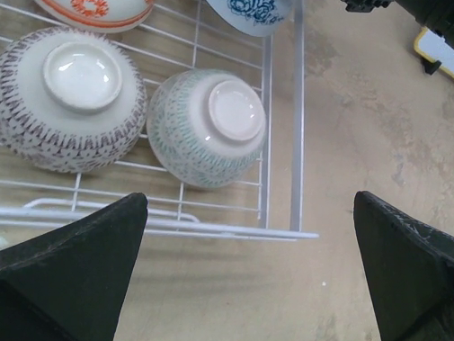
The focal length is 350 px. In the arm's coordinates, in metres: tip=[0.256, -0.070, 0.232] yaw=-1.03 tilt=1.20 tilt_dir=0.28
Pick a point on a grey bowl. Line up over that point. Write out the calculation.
Grey bowl: pixel (66, 97)
Where the gripper would land: (123, 223)
Gap right in the image ≈ -0.068 m
Gap up in the image ≈ 0.071 m
Image right, in the arm's axes = (cos(yaw), sin(yaw)) = (cos(-1.03), sin(-1.03)) = (0.515, -0.857)
Image up, in the arm's axes = (-sin(yaw), cos(yaw)) = (0.857, 0.515)
Move = gap right × image right + gap up × image up = -0.068 × (0.515, -0.857) + 0.071 × (0.857, 0.515) = (0.026, 0.095) m
New position = tip + move = (0.256, -0.070) + (0.026, 0.095) = (0.282, 0.025) m
Distance to move = √(0.026² + 0.095²) = 0.098 m
Lined up before moving (within 0.02 m)? 0.098 ≥ 0.02, so no
